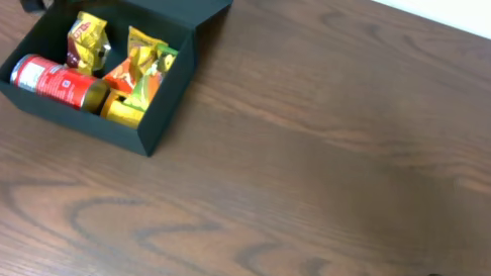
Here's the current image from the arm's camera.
If you had to point to where the box at x=168, y=19 is, would you point left or right of centre? -> Left.
Would the red can at x=43, y=77 survive a crop that discards the right half of the image? -> Yes.
